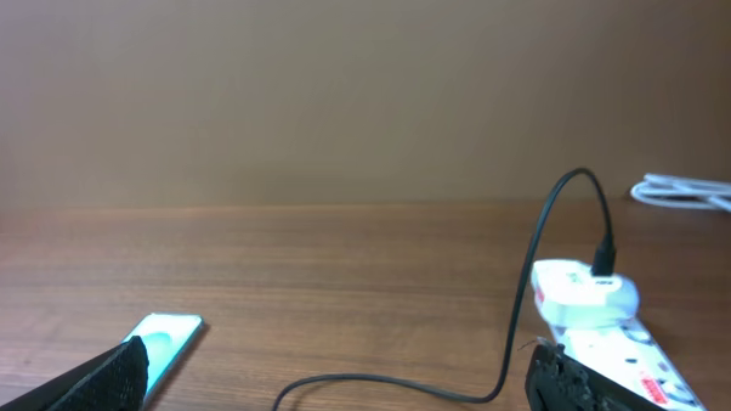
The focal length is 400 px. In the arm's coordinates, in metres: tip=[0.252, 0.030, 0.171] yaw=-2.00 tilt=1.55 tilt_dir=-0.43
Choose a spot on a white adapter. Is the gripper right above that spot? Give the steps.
White adapter: pixel (581, 299)
Spot straight below the gripper: below the picture
Error right in the picture ≈ 0.178 m
Error up in the picture ≈ 0.180 m
Picture right, in the arm's axes = (cos(yaw), sin(yaw)) = (cos(-2.00), sin(-2.00)) = (-0.416, -0.909)
Picture up, in the arm's axes = (-sin(yaw), cos(yaw)) = (0.909, -0.416)
Move = error right × picture right + error up × picture up = 0.178 × (-0.416, -0.909) + 0.180 × (0.909, -0.416) = (0.090, -0.237) m
New position = tip + move = (0.252, 0.030) + (0.090, -0.237) = (0.342, -0.207) m
Distance to move = √(0.090² + (-0.237)²) = 0.254 m
Lined up (within 0.02 m)? 0.254 ≥ 0.02, so no
